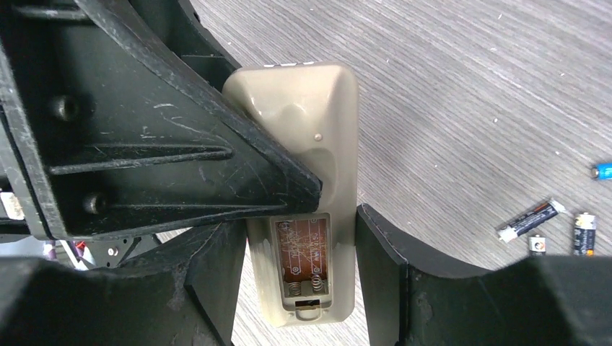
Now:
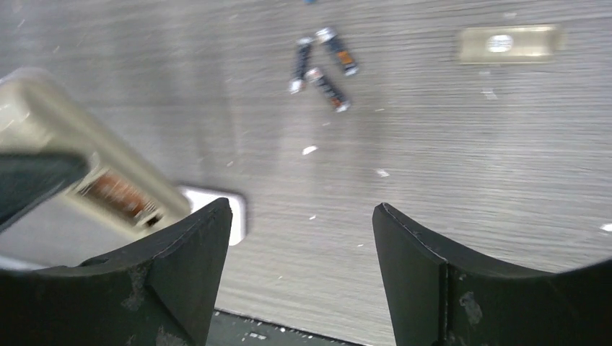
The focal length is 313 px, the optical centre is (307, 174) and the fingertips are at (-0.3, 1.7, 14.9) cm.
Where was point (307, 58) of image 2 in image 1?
[542, 222]
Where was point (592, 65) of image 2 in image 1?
out of view
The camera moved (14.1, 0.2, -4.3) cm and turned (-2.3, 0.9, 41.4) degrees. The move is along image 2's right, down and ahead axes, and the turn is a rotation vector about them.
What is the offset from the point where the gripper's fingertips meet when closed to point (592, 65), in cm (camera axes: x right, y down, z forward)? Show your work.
Same point in image 1: out of view, so can't triangulate
Depth by eye: about 19.8 cm
Right of the camera: about 18.2 cm
Down from the camera: about -6.9 cm
Offset = (right, down, depth) - fingertips = (18.2, -6.9, 19.8) - (-0.3, 1.7, 14.9) = (18.5, -8.6, 4.9) cm
Between the fingers? no
